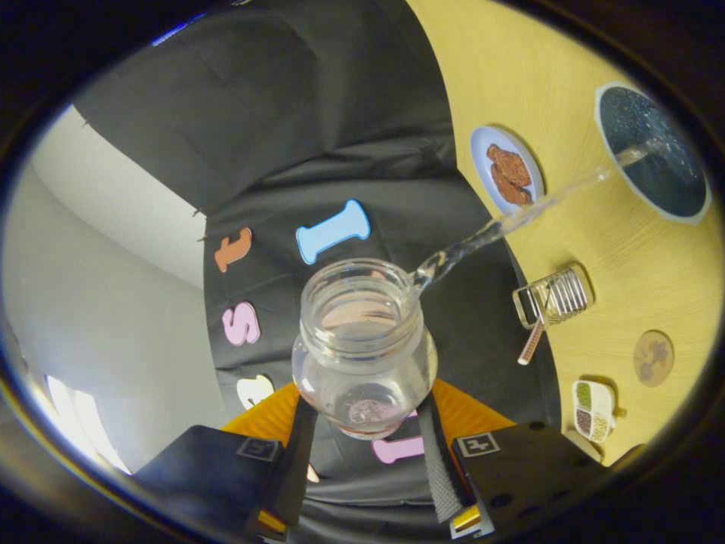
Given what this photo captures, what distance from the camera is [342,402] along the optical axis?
0.09 metres

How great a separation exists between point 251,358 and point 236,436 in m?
0.97

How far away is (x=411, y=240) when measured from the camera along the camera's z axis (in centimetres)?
76.0

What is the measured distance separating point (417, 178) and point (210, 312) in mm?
1190

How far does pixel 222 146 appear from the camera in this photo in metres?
0.92

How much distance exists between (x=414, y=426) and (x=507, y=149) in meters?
0.78

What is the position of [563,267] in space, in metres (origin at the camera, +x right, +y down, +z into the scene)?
(0.312, -0.012, 0.293)

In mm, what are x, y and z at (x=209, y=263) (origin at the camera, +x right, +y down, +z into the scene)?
(-872, -65, 1225)

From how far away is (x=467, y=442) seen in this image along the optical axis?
6.0cm

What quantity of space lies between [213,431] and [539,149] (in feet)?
1.40

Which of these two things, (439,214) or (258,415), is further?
(439,214)

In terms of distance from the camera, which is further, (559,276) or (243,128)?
(243,128)

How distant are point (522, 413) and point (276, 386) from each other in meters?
0.84

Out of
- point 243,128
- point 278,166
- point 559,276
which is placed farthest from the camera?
point 278,166

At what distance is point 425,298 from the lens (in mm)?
688

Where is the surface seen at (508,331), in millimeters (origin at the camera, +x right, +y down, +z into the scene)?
(390, 179, 563)

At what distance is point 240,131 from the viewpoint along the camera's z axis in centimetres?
85.1

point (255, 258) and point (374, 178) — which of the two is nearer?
point (374, 178)

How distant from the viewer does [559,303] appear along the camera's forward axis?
0.25 m

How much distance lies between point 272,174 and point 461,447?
1.31 meters

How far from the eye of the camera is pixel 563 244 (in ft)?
0.91

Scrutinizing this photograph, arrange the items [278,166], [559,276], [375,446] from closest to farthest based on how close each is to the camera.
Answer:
[559,276]
[375,446]
[278,166]

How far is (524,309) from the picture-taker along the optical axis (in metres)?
0.31
